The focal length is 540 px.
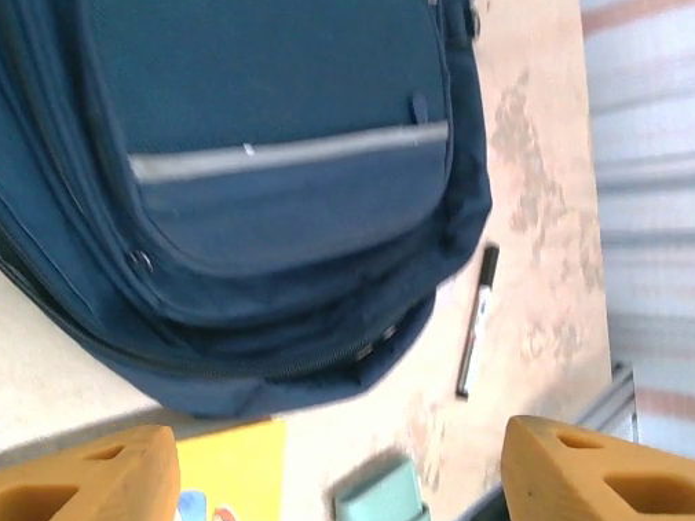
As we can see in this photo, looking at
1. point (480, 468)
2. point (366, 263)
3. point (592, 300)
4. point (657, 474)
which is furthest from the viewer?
point (592, 300)

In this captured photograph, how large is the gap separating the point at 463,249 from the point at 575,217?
35.4cm

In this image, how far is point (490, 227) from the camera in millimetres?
510

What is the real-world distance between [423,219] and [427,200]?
1.3 cm

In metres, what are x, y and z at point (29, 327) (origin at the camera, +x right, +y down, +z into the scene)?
(-0.144, 0.031, 0.239)

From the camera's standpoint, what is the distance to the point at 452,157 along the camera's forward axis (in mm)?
374

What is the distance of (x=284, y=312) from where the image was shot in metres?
0.27

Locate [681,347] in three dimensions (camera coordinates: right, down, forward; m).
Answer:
(0.431, 0.112, 0.705)

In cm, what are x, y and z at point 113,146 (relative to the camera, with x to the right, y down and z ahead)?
(-8.7, -4.2, 19.6)

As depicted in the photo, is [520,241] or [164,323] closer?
[164,323]

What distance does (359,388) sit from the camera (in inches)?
11.94

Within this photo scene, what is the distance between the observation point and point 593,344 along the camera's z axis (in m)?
0.68

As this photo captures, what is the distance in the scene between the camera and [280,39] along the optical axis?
24.9cm

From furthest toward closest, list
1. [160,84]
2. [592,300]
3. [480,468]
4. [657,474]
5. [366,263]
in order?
[592,300] → [480,468] → [366,263] → [160,84] → [657,474]

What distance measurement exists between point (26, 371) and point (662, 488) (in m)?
0.25

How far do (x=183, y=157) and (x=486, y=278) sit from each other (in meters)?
0.34

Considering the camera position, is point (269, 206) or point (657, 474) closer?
point (657, 474)

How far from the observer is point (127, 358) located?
0.22 meters

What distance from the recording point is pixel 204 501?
0.28 m

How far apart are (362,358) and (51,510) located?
9.52 inches

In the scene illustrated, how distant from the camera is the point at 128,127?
20.0 centimetres

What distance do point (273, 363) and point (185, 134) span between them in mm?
114
